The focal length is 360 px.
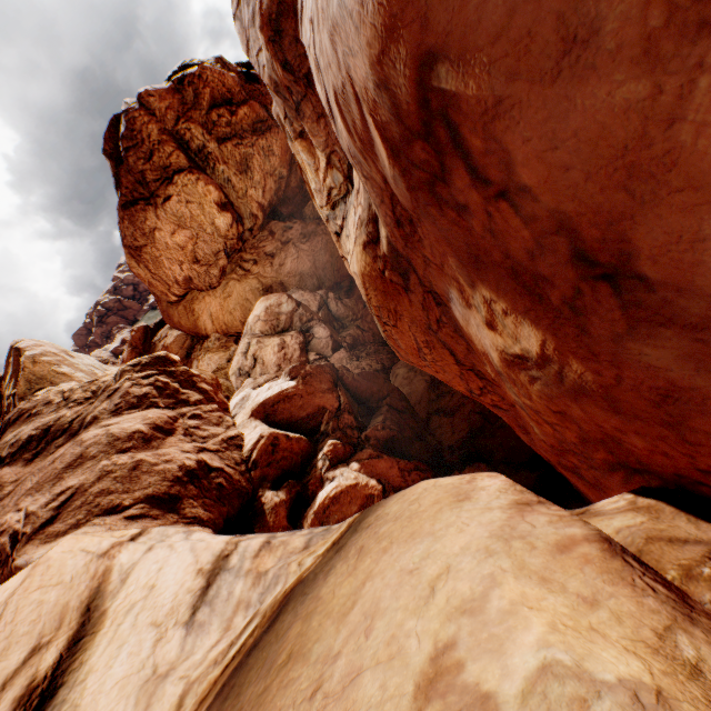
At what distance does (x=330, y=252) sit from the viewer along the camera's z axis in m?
40.7

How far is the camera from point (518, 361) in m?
6.54

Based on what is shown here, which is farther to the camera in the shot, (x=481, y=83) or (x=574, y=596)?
(x=481, y=83)

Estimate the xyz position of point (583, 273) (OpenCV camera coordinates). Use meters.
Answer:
(2.71, -0.97, 4.23)

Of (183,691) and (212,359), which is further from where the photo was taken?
(212,359)

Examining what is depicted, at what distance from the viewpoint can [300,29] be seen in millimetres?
8719

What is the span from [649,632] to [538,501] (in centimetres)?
123

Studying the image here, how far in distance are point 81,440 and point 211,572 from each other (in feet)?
58.8

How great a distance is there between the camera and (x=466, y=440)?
22.8 meters

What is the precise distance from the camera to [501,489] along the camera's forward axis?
3100 millimetres

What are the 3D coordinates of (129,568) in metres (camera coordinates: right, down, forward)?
(-2.79, 2.62, 4.38)

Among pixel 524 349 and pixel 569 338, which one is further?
pixel 524 349

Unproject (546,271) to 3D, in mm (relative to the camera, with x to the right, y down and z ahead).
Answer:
(2477, -1090, 4621)

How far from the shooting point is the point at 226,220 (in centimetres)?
3178

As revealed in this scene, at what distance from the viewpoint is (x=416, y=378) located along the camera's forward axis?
94.4ft

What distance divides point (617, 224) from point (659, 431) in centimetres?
292

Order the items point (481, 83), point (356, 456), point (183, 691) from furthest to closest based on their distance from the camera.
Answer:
point (356, 456) > point (481, 83) > point (183, 691)

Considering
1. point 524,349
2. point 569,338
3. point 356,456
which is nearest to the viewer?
point 569,338

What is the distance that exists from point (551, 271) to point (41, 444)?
2432 centimetres

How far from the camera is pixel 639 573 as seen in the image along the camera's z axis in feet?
5.96

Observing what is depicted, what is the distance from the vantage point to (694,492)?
5.10m

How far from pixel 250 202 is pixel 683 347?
3548 cm

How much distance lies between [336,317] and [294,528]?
78.9 feet
